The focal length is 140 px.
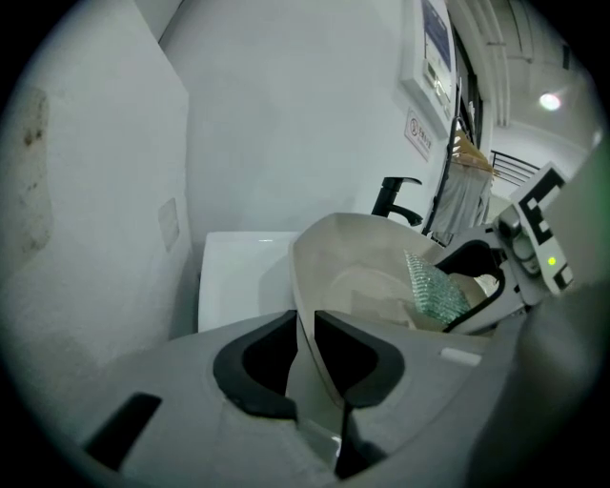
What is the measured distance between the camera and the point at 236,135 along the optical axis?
197 millimetres

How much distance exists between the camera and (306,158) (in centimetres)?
27.1

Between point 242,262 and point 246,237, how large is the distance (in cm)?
5.3

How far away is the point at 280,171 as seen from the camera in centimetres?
26.1

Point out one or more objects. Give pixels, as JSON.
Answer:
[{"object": "scrubber", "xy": [434, 292]}]

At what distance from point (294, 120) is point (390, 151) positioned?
316 millimetres

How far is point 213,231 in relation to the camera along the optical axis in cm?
25.2

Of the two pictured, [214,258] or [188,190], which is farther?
[188,190]

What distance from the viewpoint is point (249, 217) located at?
27.4 cm

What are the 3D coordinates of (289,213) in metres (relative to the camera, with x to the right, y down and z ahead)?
(-0.035, -0.061, 0.310)

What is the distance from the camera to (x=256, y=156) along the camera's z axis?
0.23 meters

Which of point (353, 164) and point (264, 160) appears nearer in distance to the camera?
point (264, 160)

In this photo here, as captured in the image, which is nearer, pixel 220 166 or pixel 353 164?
pixel 220 166

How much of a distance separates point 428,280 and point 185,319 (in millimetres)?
308

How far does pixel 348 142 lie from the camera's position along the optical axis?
295 millimetres

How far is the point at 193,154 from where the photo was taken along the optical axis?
17.6cm

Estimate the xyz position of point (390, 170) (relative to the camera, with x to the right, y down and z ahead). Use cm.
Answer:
(27.0, -22.8, 39.1)

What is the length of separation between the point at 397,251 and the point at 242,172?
0.32m
